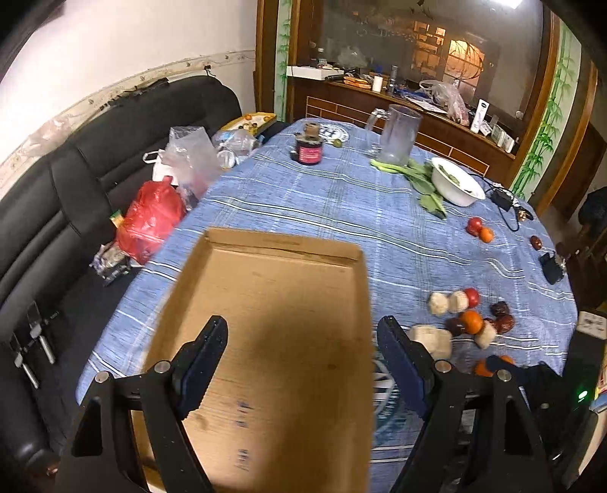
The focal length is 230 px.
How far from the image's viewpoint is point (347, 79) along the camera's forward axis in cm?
85.2

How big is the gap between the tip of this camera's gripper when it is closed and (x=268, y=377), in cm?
11.7

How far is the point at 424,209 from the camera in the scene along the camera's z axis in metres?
0.40

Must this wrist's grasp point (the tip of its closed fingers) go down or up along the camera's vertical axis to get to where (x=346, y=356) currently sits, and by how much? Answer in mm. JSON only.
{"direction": "down", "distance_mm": 72}

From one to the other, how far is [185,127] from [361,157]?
662mm

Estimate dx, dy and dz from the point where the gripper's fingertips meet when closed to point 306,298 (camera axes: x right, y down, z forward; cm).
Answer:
(0.5, 1.5, 13.9)

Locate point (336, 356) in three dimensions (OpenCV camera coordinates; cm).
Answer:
(3.5, 10.6, 22.6)

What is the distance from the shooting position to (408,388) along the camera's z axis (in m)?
0.07

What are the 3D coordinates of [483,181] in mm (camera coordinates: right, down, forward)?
(566, -231, 541)

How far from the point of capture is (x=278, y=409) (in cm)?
18.4

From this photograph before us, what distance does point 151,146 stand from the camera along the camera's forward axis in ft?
2.55

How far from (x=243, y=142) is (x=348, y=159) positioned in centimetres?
61.4

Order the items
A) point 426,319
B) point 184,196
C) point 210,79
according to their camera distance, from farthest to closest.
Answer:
point 210,79 → point 184,196 → point 426,319

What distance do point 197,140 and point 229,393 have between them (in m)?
0.77

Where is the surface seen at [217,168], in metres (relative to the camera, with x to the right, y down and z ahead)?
(-0.303, -0.311, 0.752)

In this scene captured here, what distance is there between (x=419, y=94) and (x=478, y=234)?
932mm

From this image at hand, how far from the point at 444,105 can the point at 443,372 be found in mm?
1147

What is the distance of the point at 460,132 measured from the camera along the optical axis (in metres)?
0.72

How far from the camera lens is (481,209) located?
44.1 centimetres

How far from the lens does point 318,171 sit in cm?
45.5

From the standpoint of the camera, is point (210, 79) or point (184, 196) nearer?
point (184, 196)

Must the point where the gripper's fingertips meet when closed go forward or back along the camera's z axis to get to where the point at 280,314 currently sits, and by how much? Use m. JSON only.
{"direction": "forward", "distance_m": 0.122}

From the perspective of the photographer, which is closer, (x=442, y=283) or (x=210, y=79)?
(x=442, y=283)

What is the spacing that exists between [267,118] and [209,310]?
1185mm

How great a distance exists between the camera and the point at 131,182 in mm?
736

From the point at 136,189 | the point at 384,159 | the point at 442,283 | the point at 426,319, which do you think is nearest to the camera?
the point at 426,319

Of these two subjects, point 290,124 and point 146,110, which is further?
point 290,124
